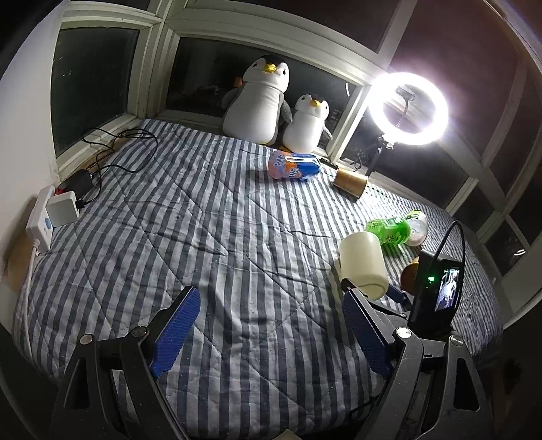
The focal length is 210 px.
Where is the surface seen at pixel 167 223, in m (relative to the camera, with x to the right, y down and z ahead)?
(-0.159, -0.011, 0.291)

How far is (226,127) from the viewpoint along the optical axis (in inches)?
22.32

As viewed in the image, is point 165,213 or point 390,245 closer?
point 165,213

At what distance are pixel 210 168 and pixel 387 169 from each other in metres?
0.794

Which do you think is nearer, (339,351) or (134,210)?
(339,351)

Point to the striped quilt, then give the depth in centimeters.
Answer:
[210,244], 29.4 centimeters

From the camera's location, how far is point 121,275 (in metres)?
0.209

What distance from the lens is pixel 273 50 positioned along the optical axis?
19.12 inches

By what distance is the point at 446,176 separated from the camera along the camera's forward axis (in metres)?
0.827

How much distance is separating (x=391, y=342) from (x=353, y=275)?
22.1 cm

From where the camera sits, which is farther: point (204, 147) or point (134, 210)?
point (204, 147)

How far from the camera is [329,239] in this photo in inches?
15.48

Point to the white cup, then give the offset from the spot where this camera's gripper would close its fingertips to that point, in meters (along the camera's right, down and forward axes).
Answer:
(362, 262), offset (0.132, 0.012, 0.150)

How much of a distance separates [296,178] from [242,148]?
0.172 m

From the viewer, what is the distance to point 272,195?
1.432ft

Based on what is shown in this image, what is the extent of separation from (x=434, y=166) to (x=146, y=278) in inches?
47.52

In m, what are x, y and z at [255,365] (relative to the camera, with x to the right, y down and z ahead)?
(-0.018, 0.151, 0.198)

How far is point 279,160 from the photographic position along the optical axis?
1.482 feet

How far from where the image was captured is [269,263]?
30.6cm
